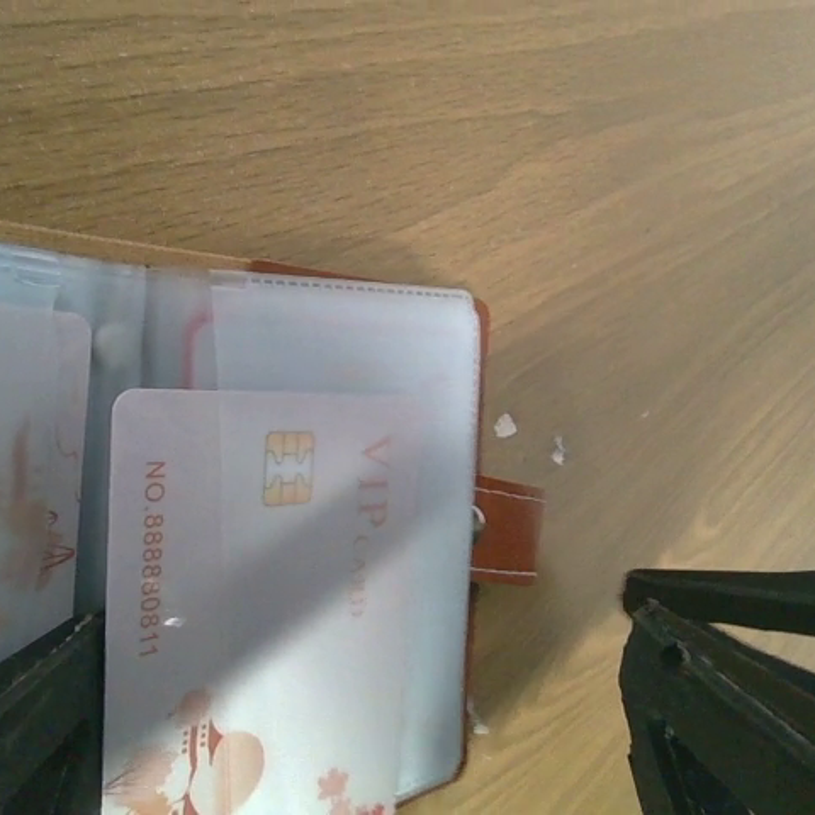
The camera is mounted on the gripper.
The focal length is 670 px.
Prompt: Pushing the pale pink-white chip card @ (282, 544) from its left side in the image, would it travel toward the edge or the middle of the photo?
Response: The middle.

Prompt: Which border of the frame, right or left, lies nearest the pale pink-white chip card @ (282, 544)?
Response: Left.

